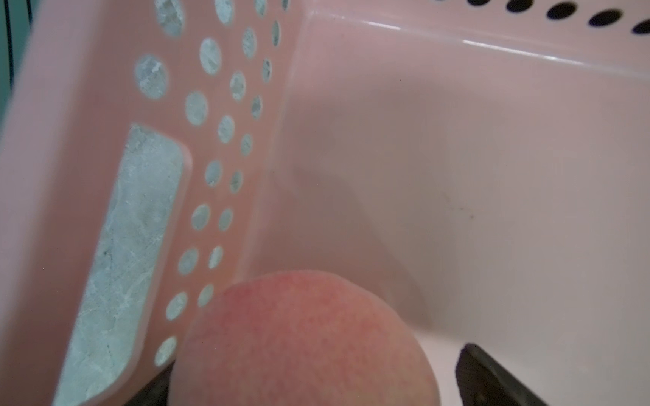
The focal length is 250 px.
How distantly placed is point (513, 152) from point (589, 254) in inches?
1.91

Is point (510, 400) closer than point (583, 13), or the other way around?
point (510, 400)

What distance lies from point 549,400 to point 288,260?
120mm

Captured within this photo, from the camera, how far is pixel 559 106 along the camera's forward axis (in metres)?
0.107

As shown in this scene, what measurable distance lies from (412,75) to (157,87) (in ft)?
0.331

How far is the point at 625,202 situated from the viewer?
10.0 cm

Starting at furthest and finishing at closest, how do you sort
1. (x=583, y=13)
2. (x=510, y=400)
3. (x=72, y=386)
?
(x=72, y=386), (x=583, y=13), (x=510, y=400)

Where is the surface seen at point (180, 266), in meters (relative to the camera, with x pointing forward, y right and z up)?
(0.085, -0.048, -0.020)

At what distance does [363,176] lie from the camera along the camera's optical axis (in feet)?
0.381

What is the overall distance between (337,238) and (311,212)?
0.054 ft

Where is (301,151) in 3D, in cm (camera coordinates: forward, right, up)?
(12.1, -1.1, 2.2)

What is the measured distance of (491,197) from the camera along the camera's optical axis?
10.8 cm

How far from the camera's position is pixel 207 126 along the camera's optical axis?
82 millimetres

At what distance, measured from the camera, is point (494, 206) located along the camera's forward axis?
4.23 inches

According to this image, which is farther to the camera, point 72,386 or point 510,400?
point 72,386

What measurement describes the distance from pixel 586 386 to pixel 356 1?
0.583 feet

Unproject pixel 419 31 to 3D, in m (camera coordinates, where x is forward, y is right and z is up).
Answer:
(0.117, 0.043, 0.073)

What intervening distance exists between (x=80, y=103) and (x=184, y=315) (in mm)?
71

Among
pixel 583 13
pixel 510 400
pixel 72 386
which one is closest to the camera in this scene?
pixel 510 400

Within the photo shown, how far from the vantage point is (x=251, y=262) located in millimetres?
119

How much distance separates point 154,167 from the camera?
0.135 meters

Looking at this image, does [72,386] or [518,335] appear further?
[72,386]

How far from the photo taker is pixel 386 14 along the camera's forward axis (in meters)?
0.117
